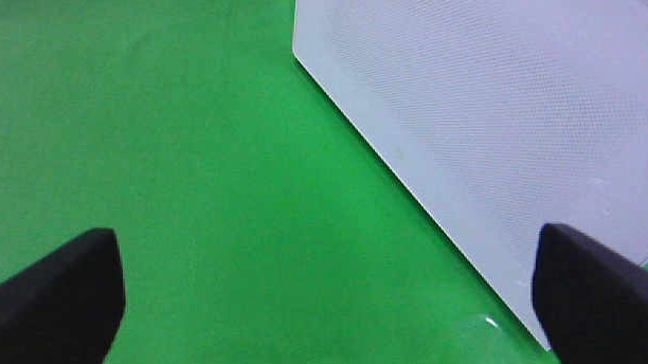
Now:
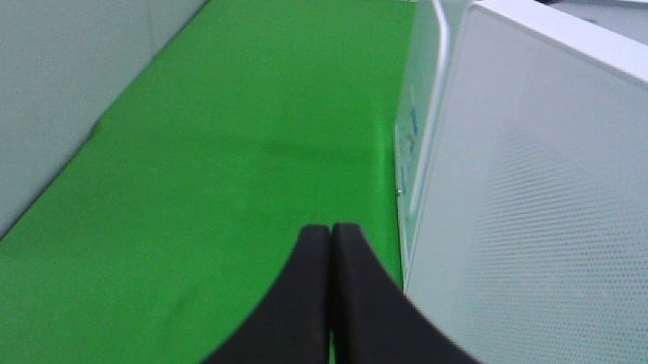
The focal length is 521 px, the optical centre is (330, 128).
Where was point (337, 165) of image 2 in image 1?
out of view
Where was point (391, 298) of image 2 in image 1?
on the gripper
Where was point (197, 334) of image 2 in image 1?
[153, 62]
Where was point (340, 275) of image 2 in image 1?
on the gripper
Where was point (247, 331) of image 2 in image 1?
on the gripper
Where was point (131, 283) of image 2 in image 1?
[96, 34]
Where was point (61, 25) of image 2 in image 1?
out of view
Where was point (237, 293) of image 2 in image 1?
[179, 39]
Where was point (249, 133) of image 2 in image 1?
out of view
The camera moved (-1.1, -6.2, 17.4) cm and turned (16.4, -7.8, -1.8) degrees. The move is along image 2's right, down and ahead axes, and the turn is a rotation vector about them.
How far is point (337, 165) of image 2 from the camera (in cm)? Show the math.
In image 1: out of view, so can't triangulate
Estimated depth ≈ 54.5 cm
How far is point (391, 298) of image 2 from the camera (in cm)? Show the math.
In image 1: it moves with the camera, so can't triangulate
Estimated depth ≈ 8.6 cm
